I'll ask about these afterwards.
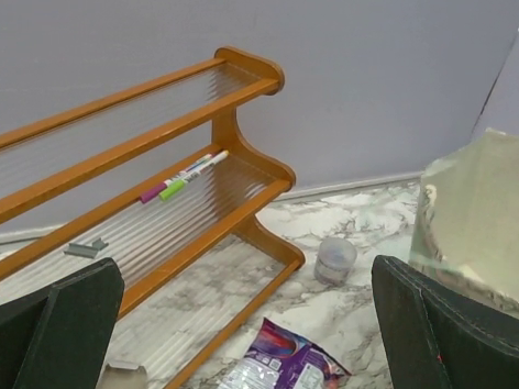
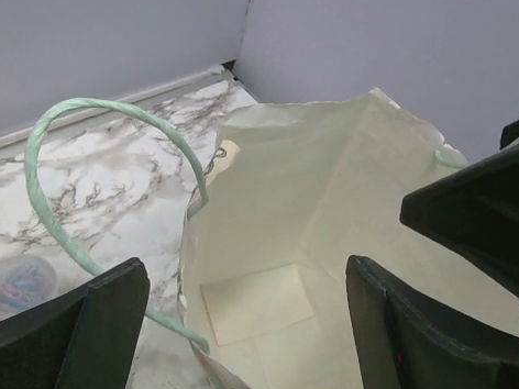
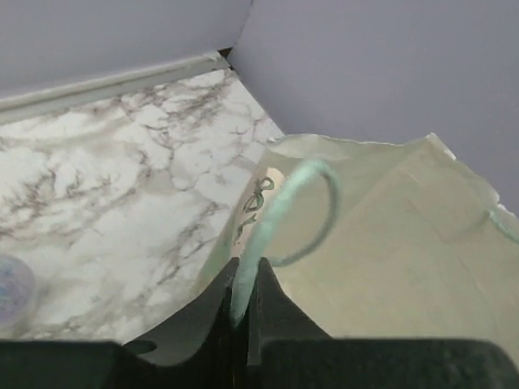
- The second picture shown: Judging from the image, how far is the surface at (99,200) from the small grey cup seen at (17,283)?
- 150 millimetres.
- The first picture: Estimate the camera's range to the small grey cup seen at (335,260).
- 648 millimetres.
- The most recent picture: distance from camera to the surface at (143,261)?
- 440 millimetres.
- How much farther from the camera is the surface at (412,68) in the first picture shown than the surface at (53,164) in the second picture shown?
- 267 millimetres.
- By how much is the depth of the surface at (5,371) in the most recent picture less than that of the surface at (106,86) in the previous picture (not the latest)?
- 562 millimetres.
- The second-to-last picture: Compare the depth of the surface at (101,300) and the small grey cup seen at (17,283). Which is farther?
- The small grey cup seen at (17,283).
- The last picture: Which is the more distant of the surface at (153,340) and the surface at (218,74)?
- The surface at (218,74).
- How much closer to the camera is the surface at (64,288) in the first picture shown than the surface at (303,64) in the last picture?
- 518 millimetres.
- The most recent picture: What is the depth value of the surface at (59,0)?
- 438 millimetres.
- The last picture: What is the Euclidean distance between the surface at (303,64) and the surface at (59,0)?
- 324 millimetres.
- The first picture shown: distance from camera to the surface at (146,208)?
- 537 millimetres.
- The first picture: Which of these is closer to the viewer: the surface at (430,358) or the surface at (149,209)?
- The surface at (430,358).
